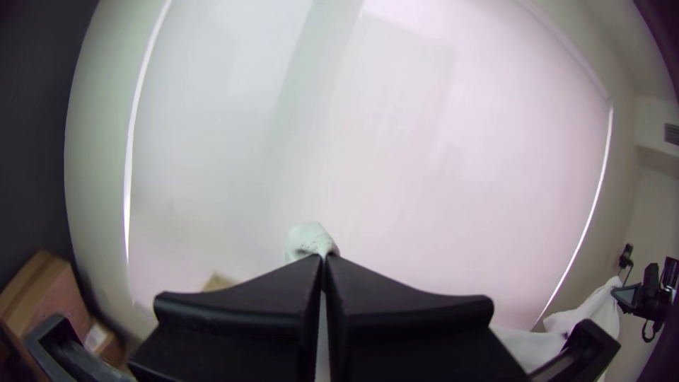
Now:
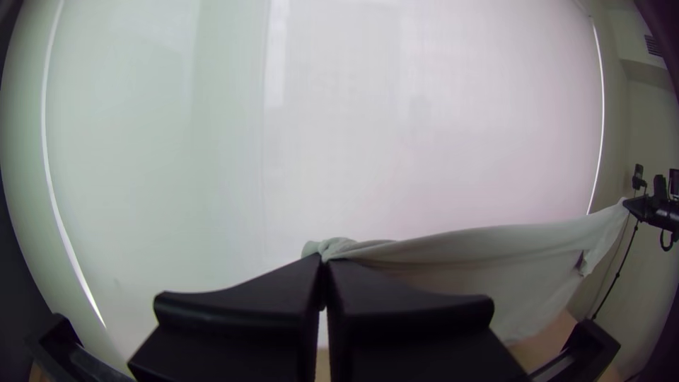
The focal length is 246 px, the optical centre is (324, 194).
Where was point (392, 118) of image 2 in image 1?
[405, 141]
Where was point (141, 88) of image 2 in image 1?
[246, 68]
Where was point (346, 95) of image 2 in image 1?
[380, 119]
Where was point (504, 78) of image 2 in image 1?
[495, 134]
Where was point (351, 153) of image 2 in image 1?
[374, 155]
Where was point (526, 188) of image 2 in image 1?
[497, 221]
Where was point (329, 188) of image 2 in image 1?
[354, 173]
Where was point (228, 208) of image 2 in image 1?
[283, 167]
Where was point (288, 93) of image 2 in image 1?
[346, 106]
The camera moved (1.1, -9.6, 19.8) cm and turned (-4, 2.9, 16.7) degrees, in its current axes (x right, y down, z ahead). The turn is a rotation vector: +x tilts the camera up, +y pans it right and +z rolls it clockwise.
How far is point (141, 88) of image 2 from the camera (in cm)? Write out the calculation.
Match in image 1: (246, 68)
Lens distortion: too large to triangulate
Estimated depth ~ 31.7 cm
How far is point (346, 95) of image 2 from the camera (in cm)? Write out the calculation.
Match in image 1: (380, 119)
Lens distortion: small
Without the rotation = (380, 119) rotated by (4, -2.9, -16.7) degrees = (342, 89)
Shift in y = 89 - 95 = -6 px, too small to triangulate
Estimated depth ~ 35.7 cm
